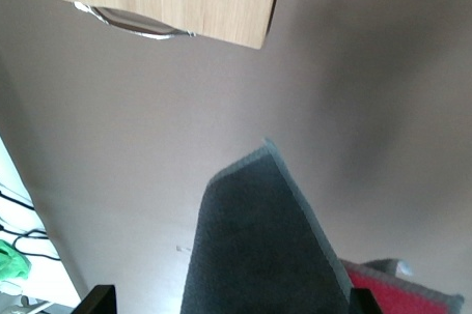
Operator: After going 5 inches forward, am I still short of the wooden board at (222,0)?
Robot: Yes
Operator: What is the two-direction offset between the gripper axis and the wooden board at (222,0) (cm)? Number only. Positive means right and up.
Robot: (-2.0, 16.1)
